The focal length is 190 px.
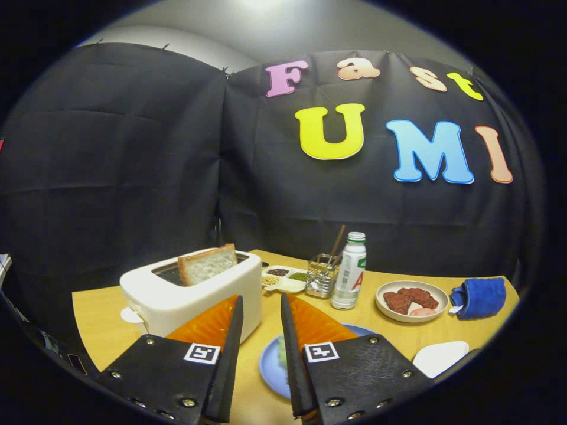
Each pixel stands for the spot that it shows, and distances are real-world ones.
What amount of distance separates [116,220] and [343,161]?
92.2 centimetres

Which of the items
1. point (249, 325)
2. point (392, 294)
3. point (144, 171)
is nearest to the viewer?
point (249, 325)

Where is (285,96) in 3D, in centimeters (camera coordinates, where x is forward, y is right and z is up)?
(79.4, 3.2, 67.6)

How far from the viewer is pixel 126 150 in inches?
20.20

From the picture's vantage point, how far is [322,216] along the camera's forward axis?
731 millimetres

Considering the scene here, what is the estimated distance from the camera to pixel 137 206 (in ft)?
1.939

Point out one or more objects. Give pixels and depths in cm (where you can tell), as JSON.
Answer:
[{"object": "white tray", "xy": [440, 356]}, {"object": "blue plate", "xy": [269, 369]}, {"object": "blue cloth", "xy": [479, 297]}, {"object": "white toaster", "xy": [185, 295], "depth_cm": 15.1}, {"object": "white bottle", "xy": [348, 272], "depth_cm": 36.6}]

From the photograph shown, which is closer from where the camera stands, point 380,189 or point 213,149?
point 380,189

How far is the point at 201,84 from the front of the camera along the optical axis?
746 mm

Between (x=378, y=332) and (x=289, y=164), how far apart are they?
74.2 cm

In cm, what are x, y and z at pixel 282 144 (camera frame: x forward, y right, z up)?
(79.8, 0.2, 34.7)

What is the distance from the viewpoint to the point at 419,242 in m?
0.559

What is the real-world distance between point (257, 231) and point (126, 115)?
859 millimetres

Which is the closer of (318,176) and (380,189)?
(380,189)

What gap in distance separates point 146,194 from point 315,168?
702 millimetres

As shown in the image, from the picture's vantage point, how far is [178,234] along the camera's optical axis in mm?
762

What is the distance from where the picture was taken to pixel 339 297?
1.223 ft

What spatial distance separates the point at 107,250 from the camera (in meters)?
0.472
